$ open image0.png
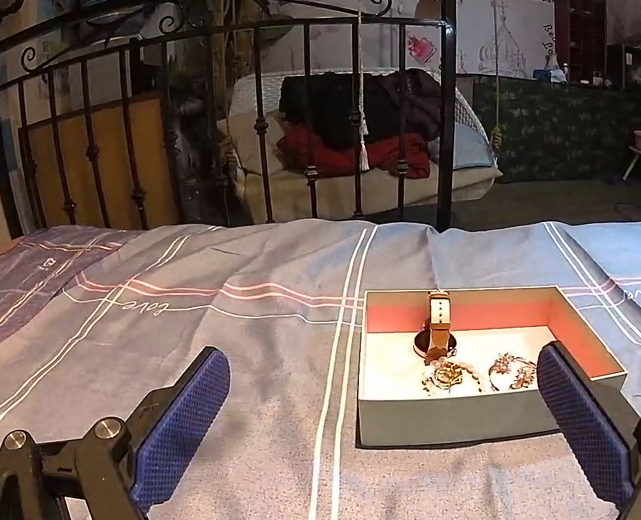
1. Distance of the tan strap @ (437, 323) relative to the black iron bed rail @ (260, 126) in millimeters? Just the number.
684
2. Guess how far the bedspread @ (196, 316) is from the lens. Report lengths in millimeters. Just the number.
409
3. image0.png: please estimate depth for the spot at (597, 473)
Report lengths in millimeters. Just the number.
58
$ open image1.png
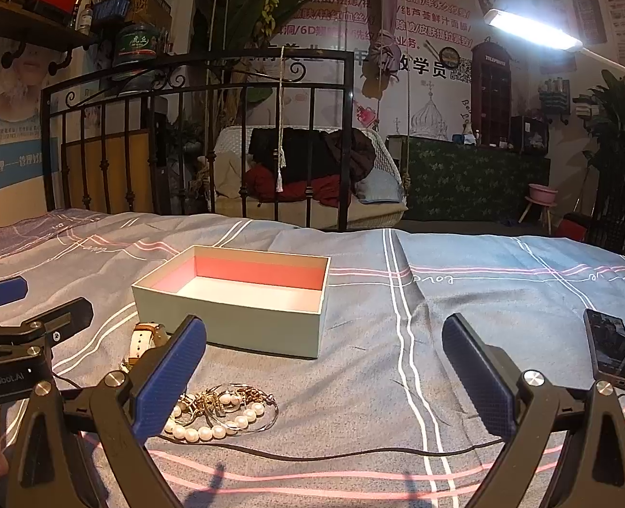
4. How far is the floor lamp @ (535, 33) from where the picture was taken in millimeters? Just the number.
297
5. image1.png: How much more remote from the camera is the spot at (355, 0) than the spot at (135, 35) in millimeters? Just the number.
1064
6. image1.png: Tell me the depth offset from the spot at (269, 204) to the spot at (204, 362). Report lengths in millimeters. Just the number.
-1217
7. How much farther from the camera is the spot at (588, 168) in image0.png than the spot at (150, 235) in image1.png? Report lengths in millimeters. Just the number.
1796
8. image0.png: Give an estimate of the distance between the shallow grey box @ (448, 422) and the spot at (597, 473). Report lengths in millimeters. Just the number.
184
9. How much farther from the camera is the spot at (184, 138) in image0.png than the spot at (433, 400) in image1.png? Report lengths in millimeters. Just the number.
1937
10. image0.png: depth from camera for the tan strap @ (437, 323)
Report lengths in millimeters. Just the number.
312
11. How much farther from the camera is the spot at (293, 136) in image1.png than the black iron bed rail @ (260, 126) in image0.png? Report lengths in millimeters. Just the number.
873
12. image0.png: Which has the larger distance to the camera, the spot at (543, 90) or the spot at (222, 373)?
spot at (543, 90)
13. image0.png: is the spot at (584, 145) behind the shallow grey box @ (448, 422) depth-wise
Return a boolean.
True
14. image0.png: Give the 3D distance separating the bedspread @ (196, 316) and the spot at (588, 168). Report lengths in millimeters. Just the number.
2941
